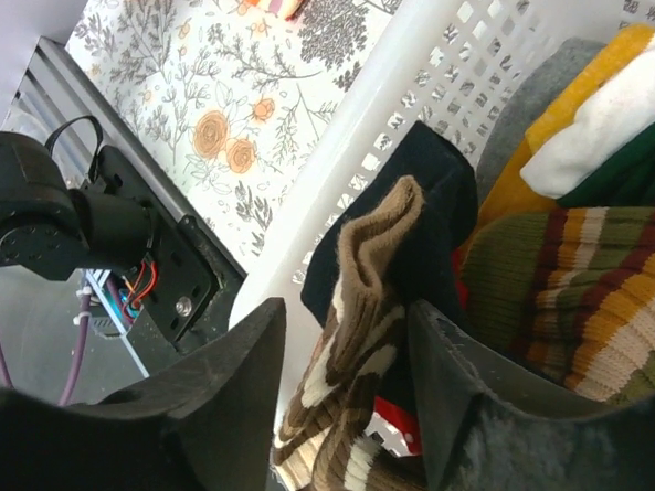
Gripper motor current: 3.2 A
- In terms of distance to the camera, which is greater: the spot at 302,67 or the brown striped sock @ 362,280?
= spot at 302,67
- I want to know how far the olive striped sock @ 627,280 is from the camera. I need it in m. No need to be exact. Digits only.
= 0.15
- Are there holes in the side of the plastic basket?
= Yes, the side of the basket has many small holes in it.
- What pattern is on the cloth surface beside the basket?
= It has a printed pattern of flowers and leafy stems.
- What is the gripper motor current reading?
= 3.2 A
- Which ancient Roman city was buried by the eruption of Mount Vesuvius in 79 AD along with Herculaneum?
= Pompeii
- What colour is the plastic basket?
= White
